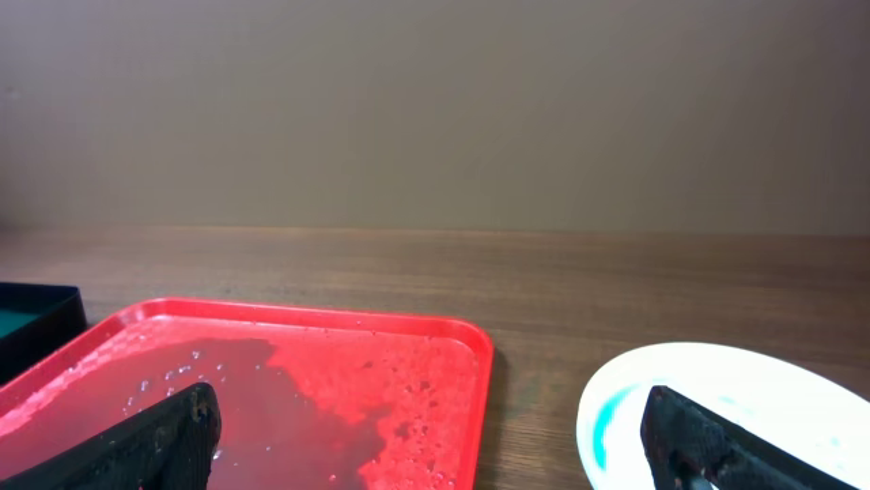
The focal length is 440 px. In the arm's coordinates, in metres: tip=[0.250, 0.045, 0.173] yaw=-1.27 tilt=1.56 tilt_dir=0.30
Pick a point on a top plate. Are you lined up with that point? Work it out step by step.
Top plate: pixel (761, 395)
Going straight down, the gripper lands: below the picture
Error right in the picture ≈ 0.219 m
Error up in the picture ≈ 0.161 m
Picture right, in the arm's axes = (cos(yaw), sin(yaw)) = (cos(-1.27), sin(-1.27)) = (0.296, -0.955)
Picture up, in the arm's axes = (-sin(yaw), cos(yaw)) = (0.955, 0.296)
Move = error right × picture right + error up × picture up = 0.219 × (0.296, -0.955) + 0.161 × (0.955, 0.296) = (0.219, -0.161) m
Goal = tip + move = (0.250, 0.045) + (0.219, -0.161) = (0.469, -0.116) m
Distance to move = √(0.219² + (-0.161)²) = 0.272 m
Lined up (within 0.02 m)? 0.272 ≥ 0.02, so no
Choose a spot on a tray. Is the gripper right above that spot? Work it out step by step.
Tray: pixel (407, 339)
Going straight down, the gripper lands: below the picture
Error right in the picture ≈ -0.038 m
Error up in the picture ≈ 0.265 m
Picture right, in the arm's axes = (cos(yaw), sin(yaw)) = (cos(-1.27), sin(-1.27)) = (0.296, -0.955)
Picture up, in the arm's axes = (-sin(yaw), cos(yaw)) = (0.955, 0.296)
Move = error right × picture right + error up × picture up = -0.038 × (0.296, -0.955) + 0.265 × (0.955, 0.296) = (0.242, 0.115) m
Goal = tip + move = (0.250, 0.045) + (0.242, 0.115) = (0.492, 0.160) m
Distance to move = √(0.242² + 0.115²) = 0.268 m
Lined up (within 0.02 m)? 0.268 ≥ 0.02, so no
